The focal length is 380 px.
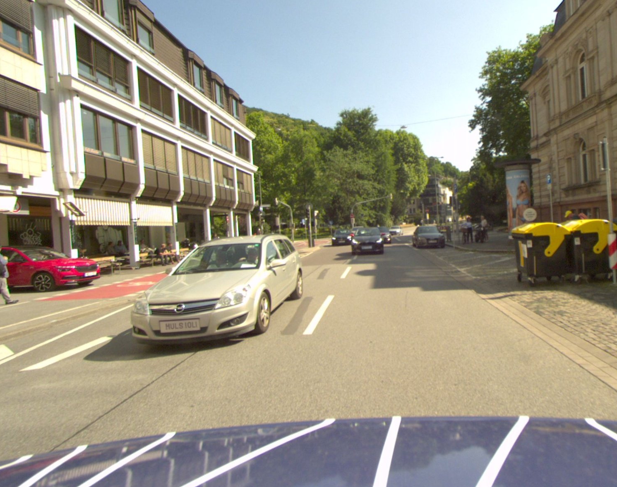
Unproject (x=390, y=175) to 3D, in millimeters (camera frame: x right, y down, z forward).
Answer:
(17612, -14094, 76058)

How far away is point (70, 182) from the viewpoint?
1765 cm

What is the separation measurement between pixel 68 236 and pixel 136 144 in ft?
19.6

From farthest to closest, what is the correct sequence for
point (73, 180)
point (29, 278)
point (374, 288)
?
point (73, 180)
point (29, 278)
point (374, 288)

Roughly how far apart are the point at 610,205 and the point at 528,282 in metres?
12.5

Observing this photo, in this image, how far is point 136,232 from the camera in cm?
2188

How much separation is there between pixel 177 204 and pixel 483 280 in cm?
2087

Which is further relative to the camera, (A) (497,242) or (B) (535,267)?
(A) (497,242)

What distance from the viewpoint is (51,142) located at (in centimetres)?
1756

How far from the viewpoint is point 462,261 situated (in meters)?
15.0

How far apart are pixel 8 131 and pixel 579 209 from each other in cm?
2526

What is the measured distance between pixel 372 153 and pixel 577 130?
59.2 m

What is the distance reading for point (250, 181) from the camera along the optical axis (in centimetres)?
3865

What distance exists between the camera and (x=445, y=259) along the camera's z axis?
1615 centimetres

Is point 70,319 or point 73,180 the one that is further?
point 73,180

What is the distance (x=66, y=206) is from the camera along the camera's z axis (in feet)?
58.3

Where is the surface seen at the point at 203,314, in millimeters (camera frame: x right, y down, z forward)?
(-1248, 909, 5388)

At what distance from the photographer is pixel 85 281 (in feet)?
50.4

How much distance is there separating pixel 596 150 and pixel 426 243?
34.1 ft

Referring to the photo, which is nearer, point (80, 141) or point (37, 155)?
point (37, 155)

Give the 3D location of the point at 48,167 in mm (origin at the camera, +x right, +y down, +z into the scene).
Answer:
(-9624, -3015, 17396)

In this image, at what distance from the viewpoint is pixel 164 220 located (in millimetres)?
24766

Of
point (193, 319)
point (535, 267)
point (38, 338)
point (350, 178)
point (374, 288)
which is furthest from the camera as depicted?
point (350, 178)
